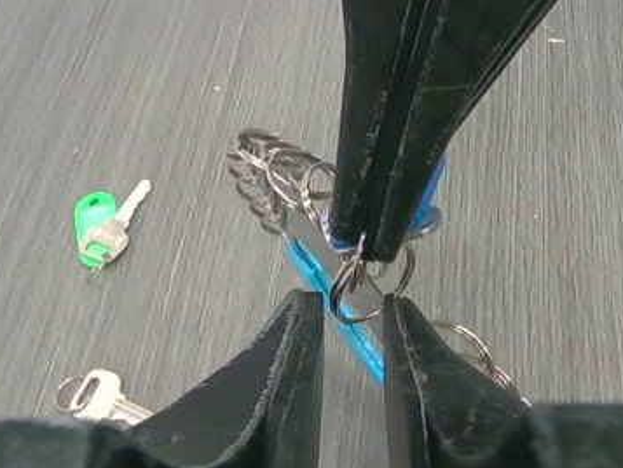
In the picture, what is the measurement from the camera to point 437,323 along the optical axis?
288mm

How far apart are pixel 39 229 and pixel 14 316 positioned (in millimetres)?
52

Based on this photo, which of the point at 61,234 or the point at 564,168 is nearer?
the point at 564,168

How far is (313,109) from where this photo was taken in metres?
0.376

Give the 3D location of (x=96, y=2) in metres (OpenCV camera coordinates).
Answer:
(-0.149, -0.161, 0.486)

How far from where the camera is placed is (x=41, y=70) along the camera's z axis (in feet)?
1.516

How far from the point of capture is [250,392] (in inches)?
3.58

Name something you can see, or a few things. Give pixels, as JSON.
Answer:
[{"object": "small ring", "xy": [358, 290]}]

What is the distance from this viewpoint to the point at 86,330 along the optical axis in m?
0.342

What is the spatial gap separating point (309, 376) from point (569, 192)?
0.754 feet

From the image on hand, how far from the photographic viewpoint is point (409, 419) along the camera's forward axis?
0.086m

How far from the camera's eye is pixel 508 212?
308 millimetres

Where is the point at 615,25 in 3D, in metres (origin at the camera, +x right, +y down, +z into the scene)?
(0.161, -0.111, 0.349)

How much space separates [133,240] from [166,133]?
0.070 meters

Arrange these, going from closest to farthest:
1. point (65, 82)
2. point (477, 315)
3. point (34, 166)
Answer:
point (477, 315) < point (34, 166) < point (65, 82)

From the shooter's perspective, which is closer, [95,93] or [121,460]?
[121,460]

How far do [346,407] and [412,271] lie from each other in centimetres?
6.5

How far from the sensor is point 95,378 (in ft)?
1.067
